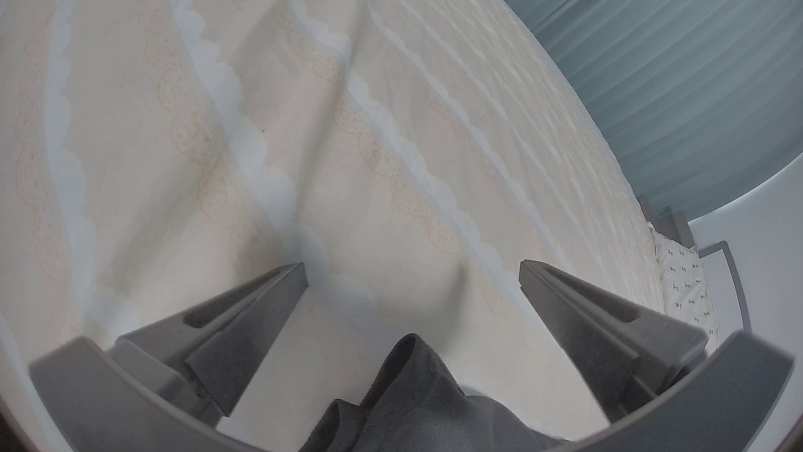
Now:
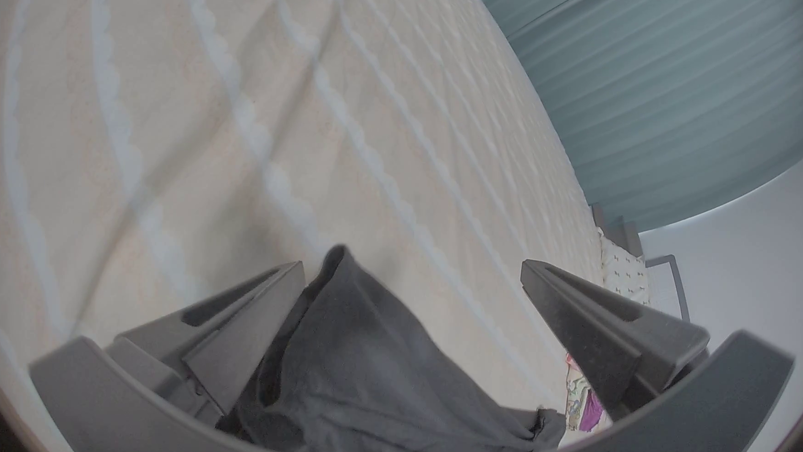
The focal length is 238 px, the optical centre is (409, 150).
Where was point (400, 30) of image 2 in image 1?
[437, 27]
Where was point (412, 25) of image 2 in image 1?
[448, 21]
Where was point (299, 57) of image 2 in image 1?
[324, 62]
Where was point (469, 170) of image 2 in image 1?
[541, 185]
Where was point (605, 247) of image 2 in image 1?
[658, 242]
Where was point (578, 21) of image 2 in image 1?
[601, 6]
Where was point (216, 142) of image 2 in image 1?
[207, 201]
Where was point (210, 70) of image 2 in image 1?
[194, 90]
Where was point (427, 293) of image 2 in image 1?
[521, 354]
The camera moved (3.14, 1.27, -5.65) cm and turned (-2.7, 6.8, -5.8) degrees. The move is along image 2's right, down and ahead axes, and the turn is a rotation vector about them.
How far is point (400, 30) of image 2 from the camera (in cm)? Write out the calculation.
Same point in image 1: (437, 27)
Lens distortion: too large to triangulate
Estimated depth: about 32.1 cm
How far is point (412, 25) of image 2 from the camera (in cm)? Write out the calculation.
Same point in image 1: (448, 21)
Lens distortion: too large to triangulate
Estimated depth: about 35.5 cm
